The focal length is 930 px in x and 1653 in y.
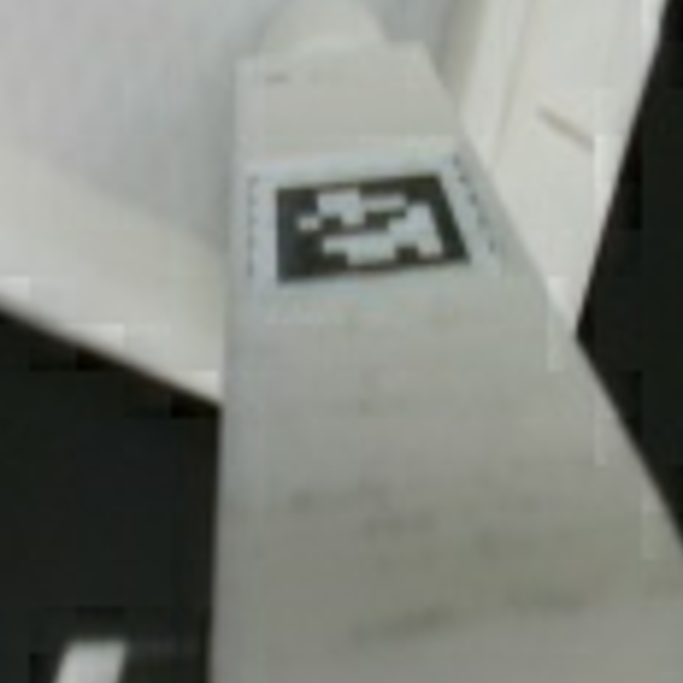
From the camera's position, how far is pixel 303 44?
171mm

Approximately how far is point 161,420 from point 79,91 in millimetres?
43

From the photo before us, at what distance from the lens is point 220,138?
0.184 metres

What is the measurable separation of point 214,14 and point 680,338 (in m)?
0.106

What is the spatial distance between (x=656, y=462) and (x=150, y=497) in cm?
11.1

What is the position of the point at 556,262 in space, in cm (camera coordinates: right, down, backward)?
(3.9, -0.8, -16.6)

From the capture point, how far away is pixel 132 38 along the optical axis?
178 millimetres

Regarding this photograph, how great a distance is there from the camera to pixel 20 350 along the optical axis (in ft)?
0.633

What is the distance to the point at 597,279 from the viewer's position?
0.641 ft

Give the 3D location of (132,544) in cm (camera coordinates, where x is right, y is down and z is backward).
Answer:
(-4.5, 2.4, -20.4)

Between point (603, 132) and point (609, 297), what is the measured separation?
0.040m

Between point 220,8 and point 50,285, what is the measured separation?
4.3cm

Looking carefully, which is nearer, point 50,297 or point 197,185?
point 50,297

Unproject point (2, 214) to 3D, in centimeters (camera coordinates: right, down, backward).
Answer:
(-6.0, -1.3, -16.7)

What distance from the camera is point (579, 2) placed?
0.156m

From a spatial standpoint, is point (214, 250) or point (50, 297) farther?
point (214, 250)

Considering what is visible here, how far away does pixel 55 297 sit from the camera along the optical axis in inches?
6.48

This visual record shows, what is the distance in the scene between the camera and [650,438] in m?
0.204

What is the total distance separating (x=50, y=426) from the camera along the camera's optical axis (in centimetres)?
19.7

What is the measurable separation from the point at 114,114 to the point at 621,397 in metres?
0.112
